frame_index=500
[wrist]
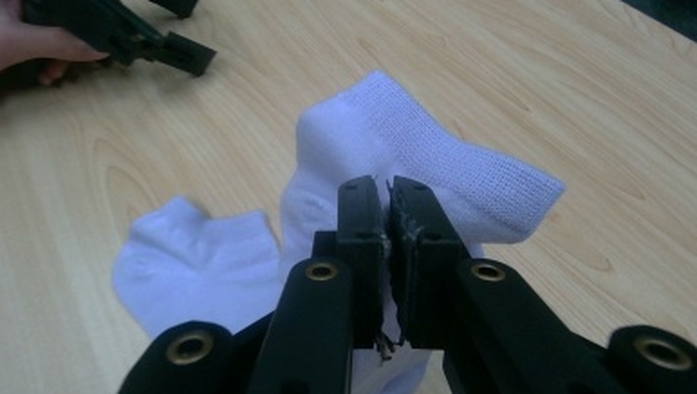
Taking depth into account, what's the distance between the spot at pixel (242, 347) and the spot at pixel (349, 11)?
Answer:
14.2 inches
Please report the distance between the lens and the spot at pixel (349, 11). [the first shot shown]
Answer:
14.3 inches
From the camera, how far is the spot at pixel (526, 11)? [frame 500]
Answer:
14.7 inches
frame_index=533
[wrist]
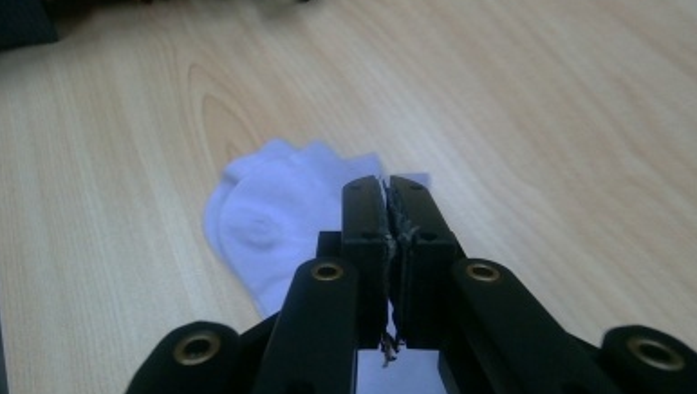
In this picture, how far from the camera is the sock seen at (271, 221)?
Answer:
7.5 inches
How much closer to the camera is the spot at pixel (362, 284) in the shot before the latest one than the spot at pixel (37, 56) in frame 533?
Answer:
6.5 inches
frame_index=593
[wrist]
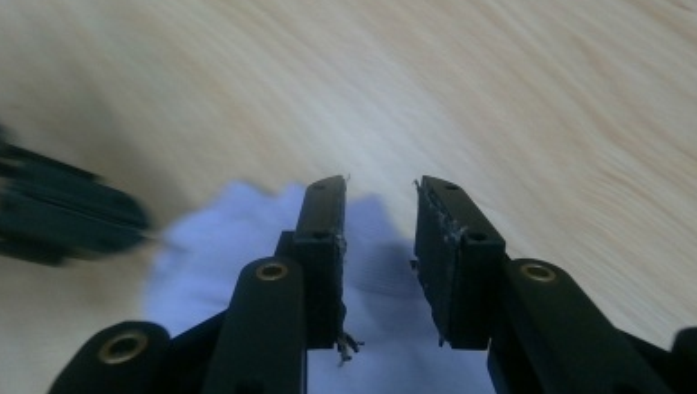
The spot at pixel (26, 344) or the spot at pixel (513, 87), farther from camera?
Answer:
the spot at pixel (513, 87)
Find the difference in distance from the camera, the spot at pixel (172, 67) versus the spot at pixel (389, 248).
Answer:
1.0 inches
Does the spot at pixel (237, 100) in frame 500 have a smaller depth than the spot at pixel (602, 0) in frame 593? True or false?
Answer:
false
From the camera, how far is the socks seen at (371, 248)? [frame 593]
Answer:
5.8 inches
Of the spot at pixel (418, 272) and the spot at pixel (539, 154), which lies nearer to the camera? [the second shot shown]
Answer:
the spot at pixel (418, 272)
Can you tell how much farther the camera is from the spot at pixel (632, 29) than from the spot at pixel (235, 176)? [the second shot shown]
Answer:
2.2 inches
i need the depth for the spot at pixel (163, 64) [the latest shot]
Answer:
6.9 inches
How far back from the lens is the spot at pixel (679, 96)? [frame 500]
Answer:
12.7 inches
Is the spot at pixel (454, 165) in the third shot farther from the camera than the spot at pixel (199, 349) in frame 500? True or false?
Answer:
true
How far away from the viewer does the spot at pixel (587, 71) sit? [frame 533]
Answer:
9.5 inches
